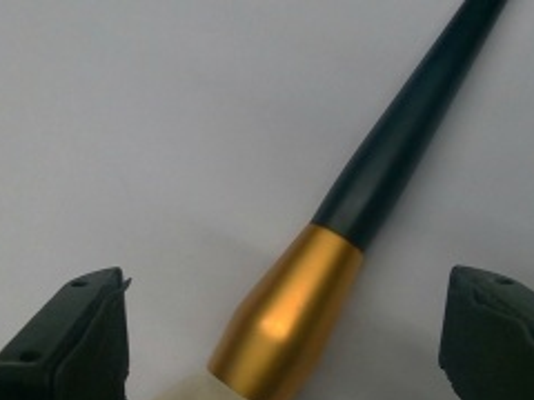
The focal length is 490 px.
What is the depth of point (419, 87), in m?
0.136
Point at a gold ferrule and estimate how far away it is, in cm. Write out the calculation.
Pixel: (268, 354)
Edges: (241, 395), (337, 235)
Apparent size = √((337 − 241)² + (395 − 235)²) = 187 px
Real size ≈ 4.9 cm
Distance = focal length × real size ÷ apparent size = 490 × 4.9 ÷ 187 = 12.8 cm
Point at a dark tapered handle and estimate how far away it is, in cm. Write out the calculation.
Pixel: (361, 196)
Edges: (394, 102), (435, 128)
Apparent size = √((435 − 394)² + (128 − 102)²) = 49 px
Real size ≈ 1.4 cm
Distance = focal length × real size ÷ apparent size = 490 × 1.4 ÷ 49 = 14.0 cm
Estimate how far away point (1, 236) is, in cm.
17.6
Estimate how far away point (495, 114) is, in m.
0.137
